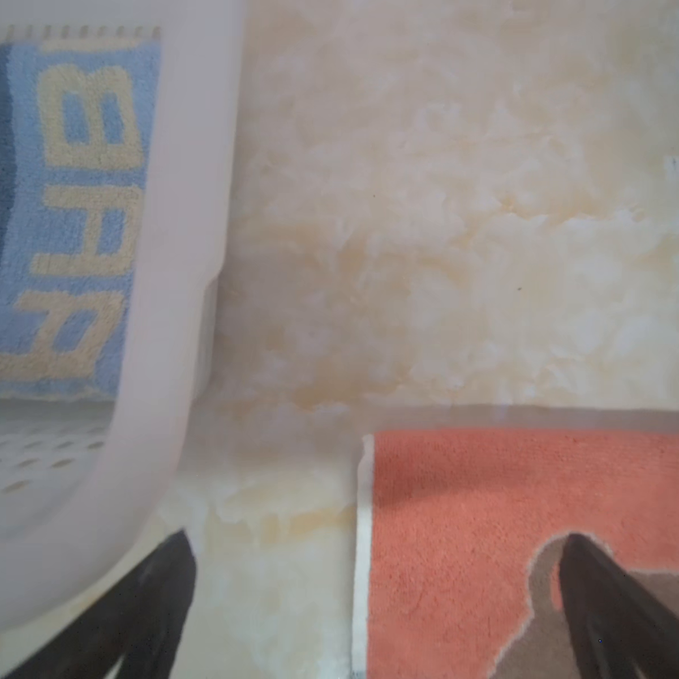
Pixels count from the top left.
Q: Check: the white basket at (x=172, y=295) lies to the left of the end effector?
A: yes
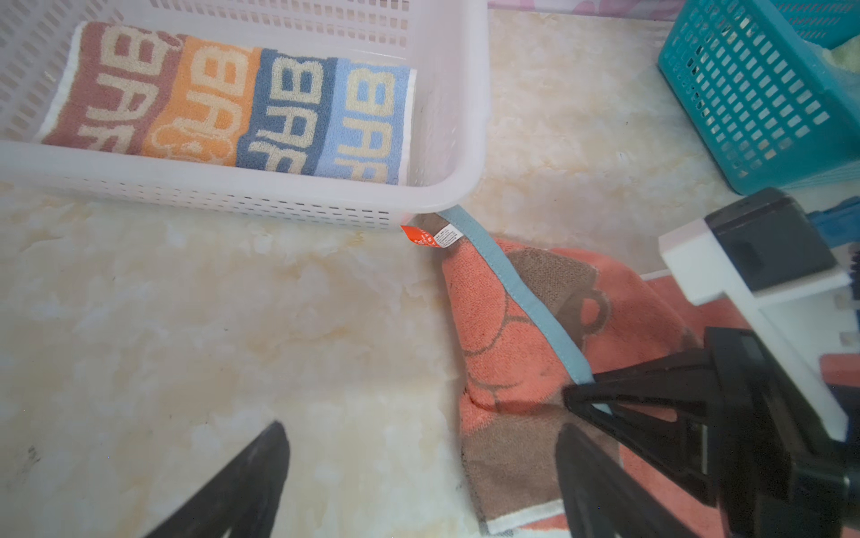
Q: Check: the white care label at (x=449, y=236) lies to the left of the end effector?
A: no
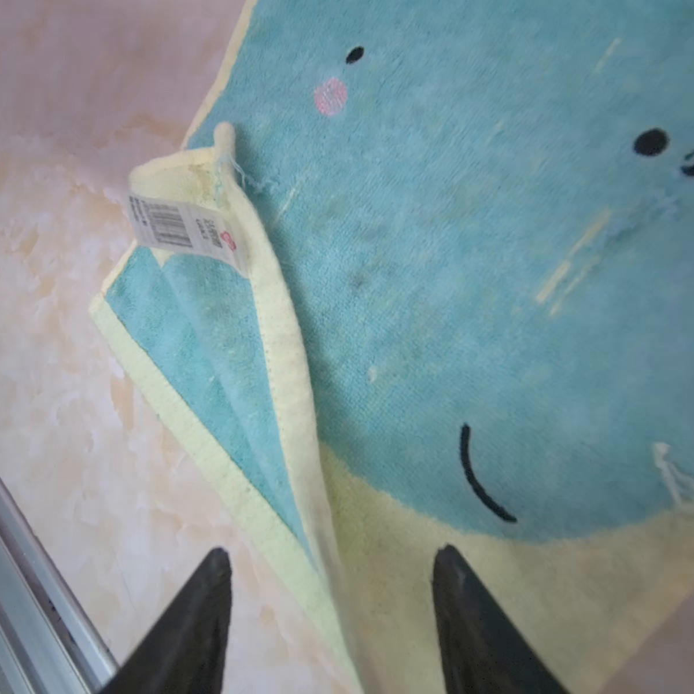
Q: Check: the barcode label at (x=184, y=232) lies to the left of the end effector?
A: yes
